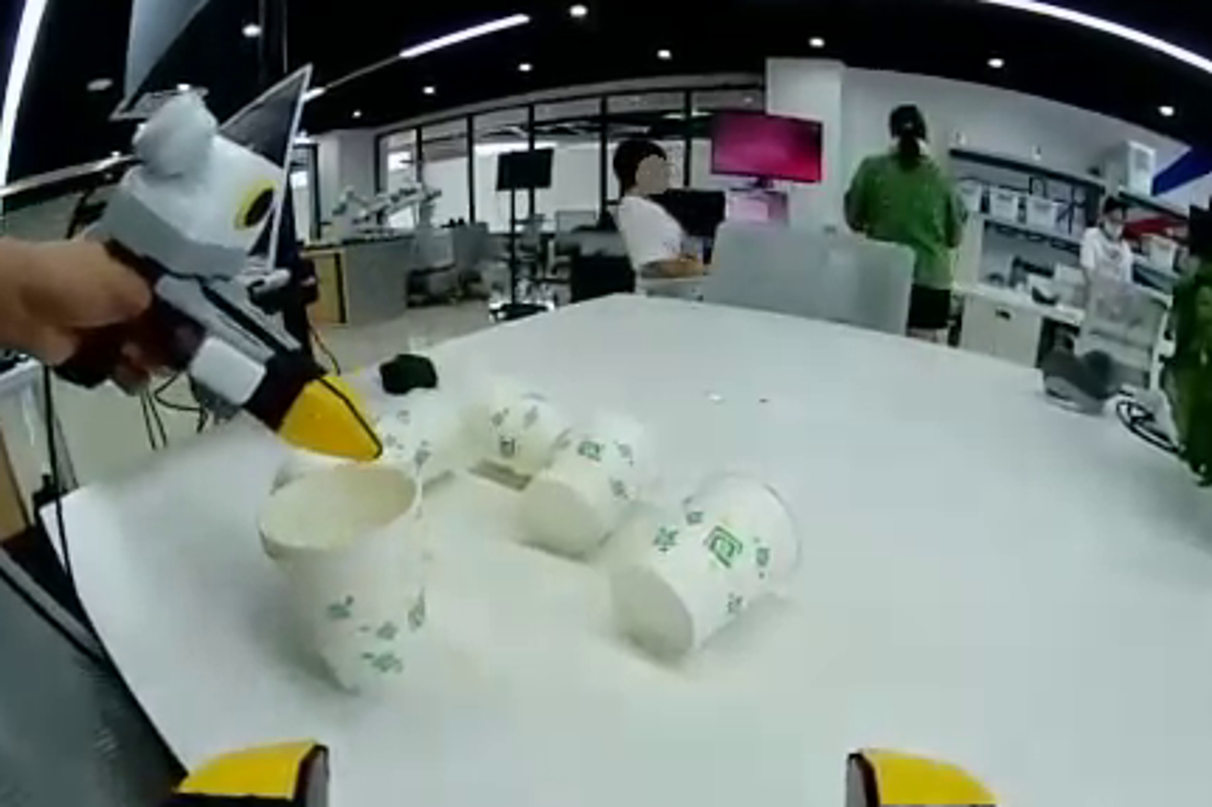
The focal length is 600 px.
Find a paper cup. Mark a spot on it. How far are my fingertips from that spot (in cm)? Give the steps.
Where the fingertips would meet: pixel (629, 716), depth ≈ 12.8 cm
Paper cup: pixel (575, 504), depth ≈ 33.7 cm
Forward = object depth - fingertip depth = 33.7 - 12.8 = 20.9 cm
Right of the fingertips ≈ -1.4 cm
Down from the fingertips ≈ -3.8 cm
Total distance = √(forward² + right² + down²) = √(20.9² + (-1.4)² + (-3.8)²) = 21.3 cm
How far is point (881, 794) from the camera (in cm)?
8.3
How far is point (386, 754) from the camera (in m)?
0.221
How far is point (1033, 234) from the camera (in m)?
3.417
